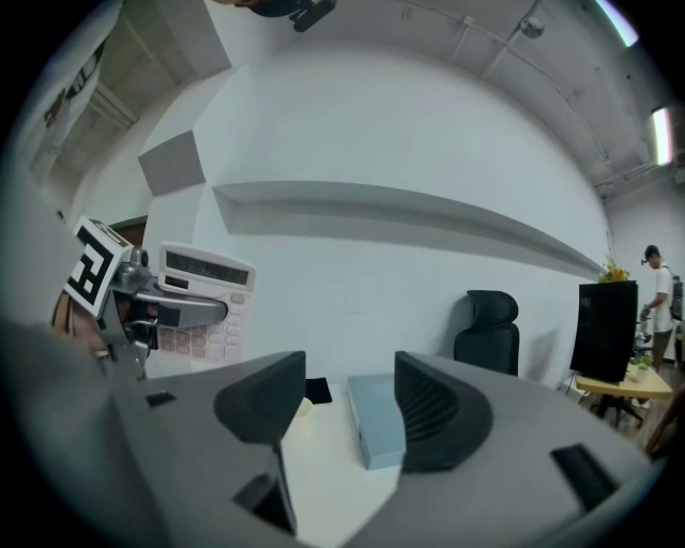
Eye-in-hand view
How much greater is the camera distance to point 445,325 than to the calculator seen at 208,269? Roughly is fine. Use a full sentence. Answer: The additional distance from the camera to point 445,325, beyond the calculator seen at 208,269, is 52 cm.
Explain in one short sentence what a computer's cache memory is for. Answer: It keeps frequently used data close at hand so the processor can get it faster.
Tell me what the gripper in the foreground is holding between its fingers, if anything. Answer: Nothing
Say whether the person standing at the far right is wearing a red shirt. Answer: No, the shirt is white.
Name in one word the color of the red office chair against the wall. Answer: Black
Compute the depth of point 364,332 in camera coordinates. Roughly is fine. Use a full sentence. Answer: The camera sees point 364,332 at a depth of 63 cm.
